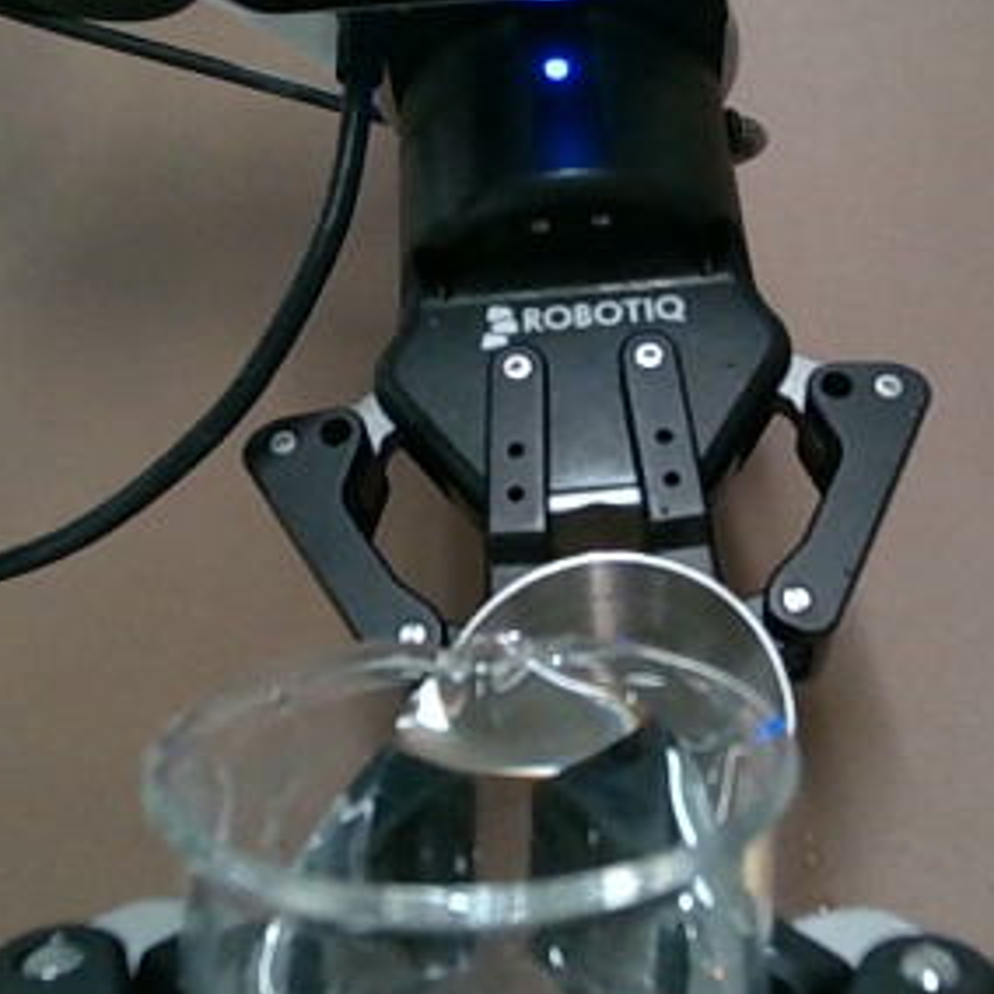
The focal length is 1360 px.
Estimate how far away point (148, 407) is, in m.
0.434
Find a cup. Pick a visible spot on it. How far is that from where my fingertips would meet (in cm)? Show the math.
Where the fingertips would meet: pixel (535, 835), depth ≈ 16.4 cm
Cup: pixel (481, 922), depth ≈ 10.6 cm
Ahead = object depth − fingertip depth = 10.6 − 16.4 = -5.8 cm
Right of the fingertips ≈ 0.0 cm
Down from the fingertips ≈ -1.4 cm
Total distance = √(ahead² + right² + down²) = √((-5.8)² + 0.0² + (-1.4)²) = 6.0 cm
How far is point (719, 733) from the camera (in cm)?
14.9
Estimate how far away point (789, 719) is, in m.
0.199
